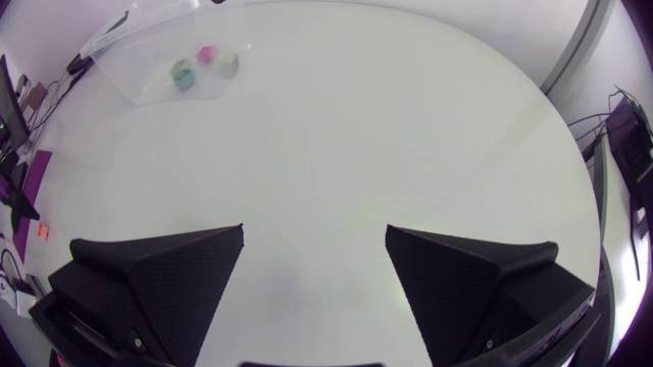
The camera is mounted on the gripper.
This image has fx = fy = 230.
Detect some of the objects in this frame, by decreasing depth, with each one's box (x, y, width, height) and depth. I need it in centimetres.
- teal cube: [173, 69, 23, 22], 32.8 cm
- pink cube: [197, 45, 20, 18], 27.5 cm
- clear plastic bin: [82, 0, 164, 104], 23.7 cm

